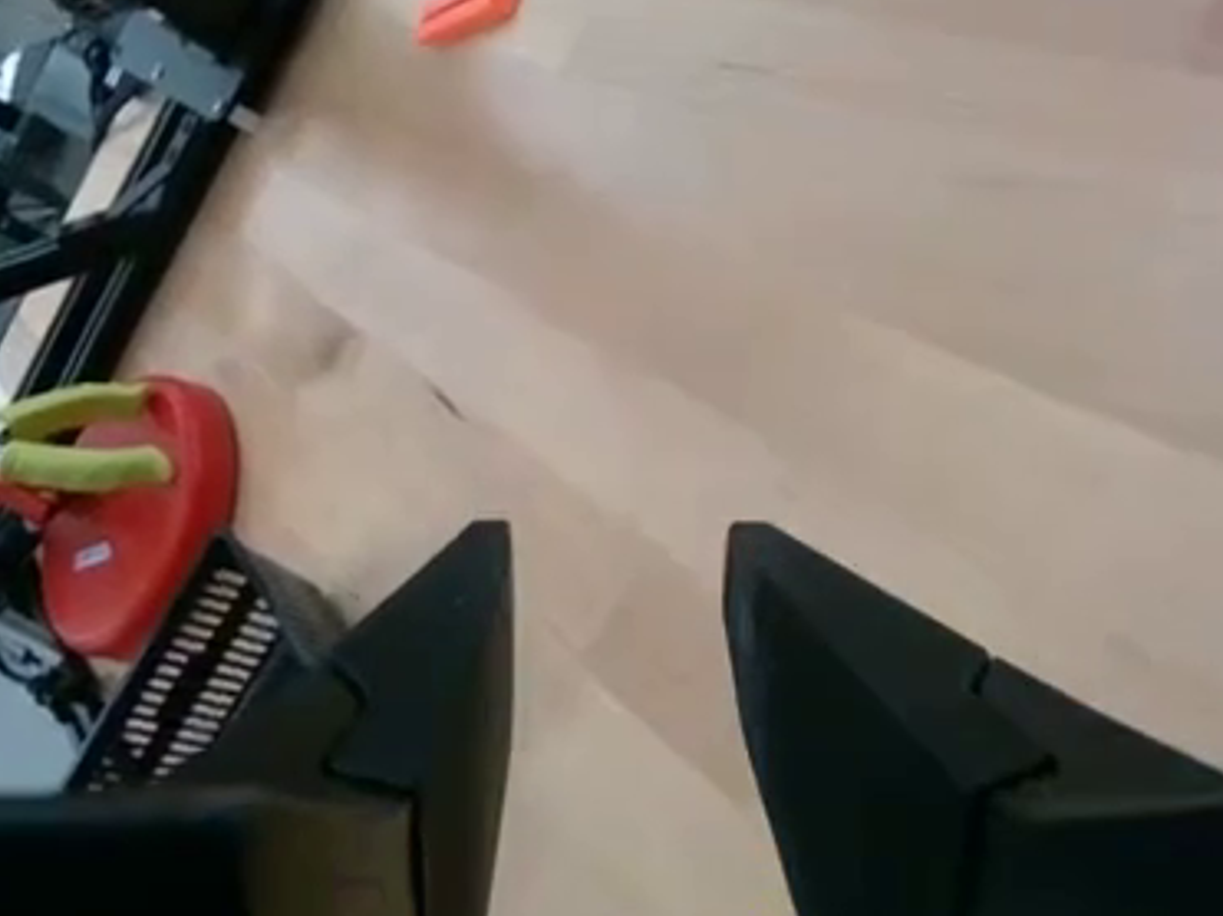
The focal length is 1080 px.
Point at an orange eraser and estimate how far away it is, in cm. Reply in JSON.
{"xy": [482, 1], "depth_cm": 49.4}
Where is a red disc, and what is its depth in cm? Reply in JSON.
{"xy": [123, 538], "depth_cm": 52.5}
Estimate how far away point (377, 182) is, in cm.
52.2
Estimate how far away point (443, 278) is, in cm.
46.5
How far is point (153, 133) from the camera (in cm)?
66.3
